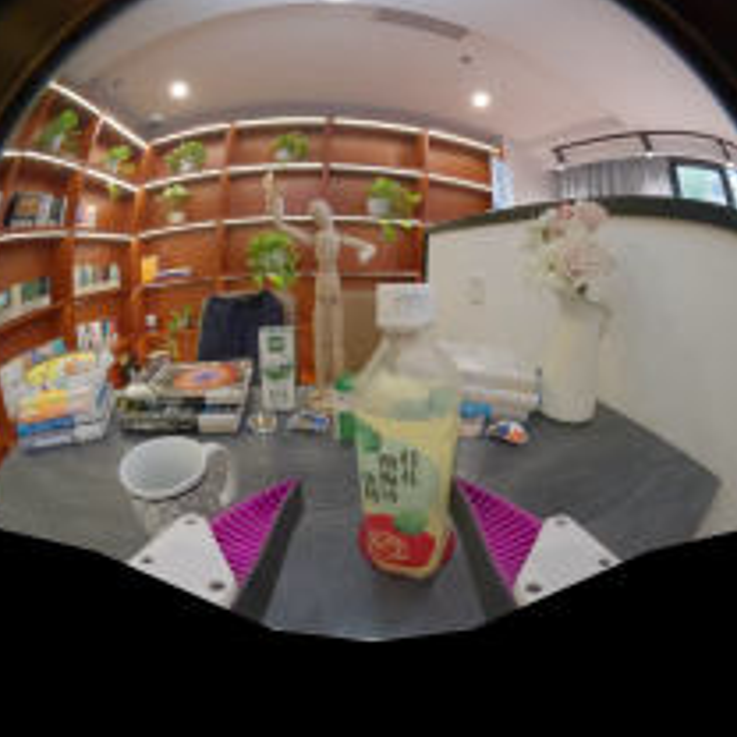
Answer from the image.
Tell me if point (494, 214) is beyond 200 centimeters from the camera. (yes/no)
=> No.
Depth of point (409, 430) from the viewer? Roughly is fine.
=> 15 centimeters.
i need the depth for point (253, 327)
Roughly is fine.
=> 101 centimeters.
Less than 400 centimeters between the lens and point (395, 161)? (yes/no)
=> Yes.
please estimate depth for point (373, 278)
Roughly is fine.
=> 244 centimeters.
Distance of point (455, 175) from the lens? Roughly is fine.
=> 233 centimeters.
